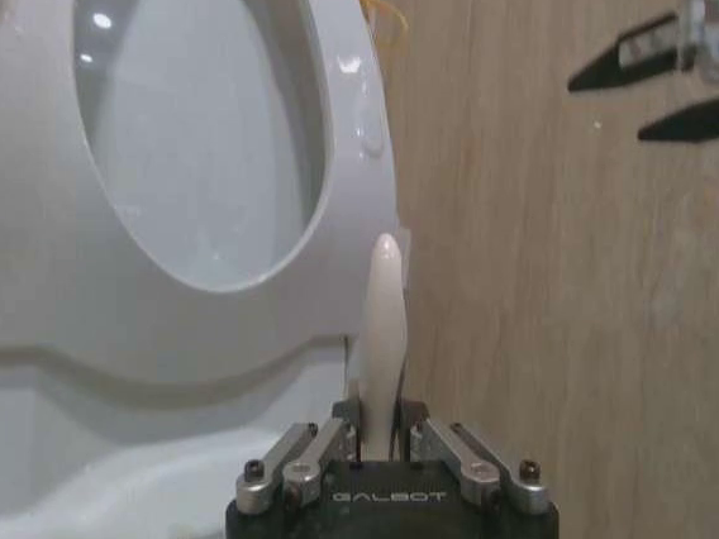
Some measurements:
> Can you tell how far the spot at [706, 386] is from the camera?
485 mm.
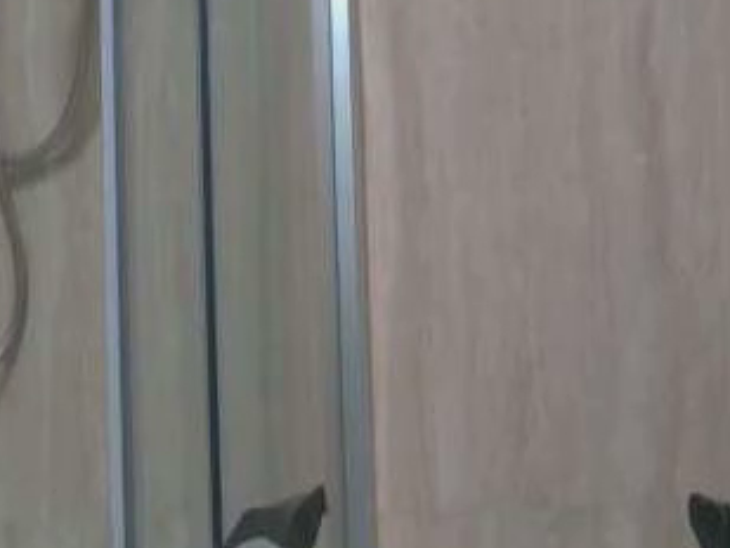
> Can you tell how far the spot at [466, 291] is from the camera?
914 mm.
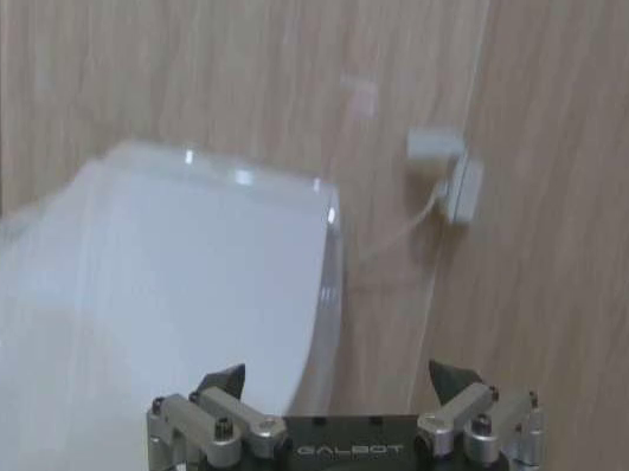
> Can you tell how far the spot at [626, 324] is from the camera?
396 mm.
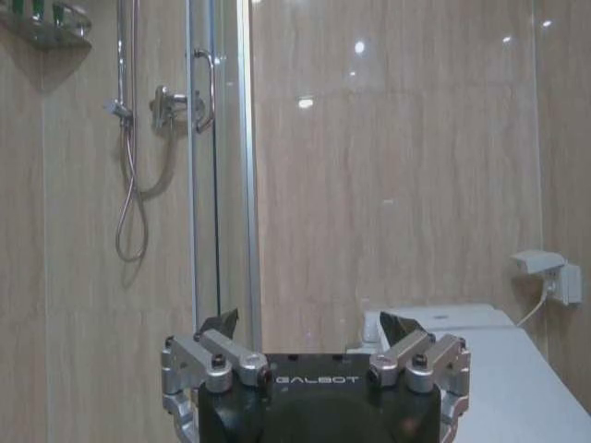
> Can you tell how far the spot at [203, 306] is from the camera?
675 mm.
